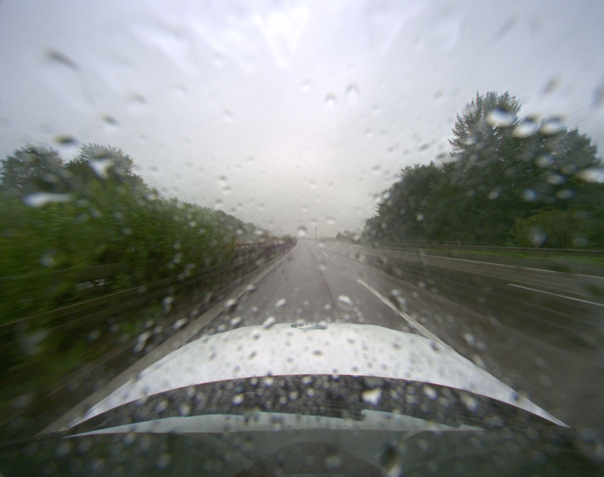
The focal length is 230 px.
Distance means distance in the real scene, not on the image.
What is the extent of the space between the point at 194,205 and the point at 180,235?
6.01 feet

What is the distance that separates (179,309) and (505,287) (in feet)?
28.8

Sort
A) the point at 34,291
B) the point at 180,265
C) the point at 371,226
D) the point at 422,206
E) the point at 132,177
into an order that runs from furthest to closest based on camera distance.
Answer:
the point at 371,226 > the point at 422,206 > the point at 180,265 > the point at 132,177 > the point at 34,291

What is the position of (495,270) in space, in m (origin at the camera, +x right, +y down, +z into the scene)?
(8.39, 1.46, 10.03)

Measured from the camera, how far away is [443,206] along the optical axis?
1085 inches

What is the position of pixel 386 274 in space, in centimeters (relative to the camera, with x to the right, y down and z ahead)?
(337, 156, 943)

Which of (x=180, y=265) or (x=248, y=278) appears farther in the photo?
(x=248, y=278)

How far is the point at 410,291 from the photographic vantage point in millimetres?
6375

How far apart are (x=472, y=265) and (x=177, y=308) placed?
13.8 m

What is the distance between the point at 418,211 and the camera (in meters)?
41.6

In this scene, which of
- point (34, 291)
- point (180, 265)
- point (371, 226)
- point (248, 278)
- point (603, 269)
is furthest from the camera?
point (371, 226)

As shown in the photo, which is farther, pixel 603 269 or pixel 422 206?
pixel 422 206

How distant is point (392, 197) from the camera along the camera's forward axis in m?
44.5

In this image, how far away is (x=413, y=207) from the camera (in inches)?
1566

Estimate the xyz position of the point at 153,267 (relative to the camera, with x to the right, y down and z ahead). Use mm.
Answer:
(-2929, 577, 4345)

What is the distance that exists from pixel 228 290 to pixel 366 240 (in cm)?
4918

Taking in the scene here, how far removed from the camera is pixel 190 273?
5.16 meters

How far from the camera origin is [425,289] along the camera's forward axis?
656 centimetres

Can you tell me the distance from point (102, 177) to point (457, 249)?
2629 cm

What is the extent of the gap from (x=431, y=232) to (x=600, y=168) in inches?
667

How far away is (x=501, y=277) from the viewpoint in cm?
834

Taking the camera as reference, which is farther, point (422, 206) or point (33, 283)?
point (422, 206)

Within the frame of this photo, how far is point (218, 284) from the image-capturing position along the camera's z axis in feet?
23.7
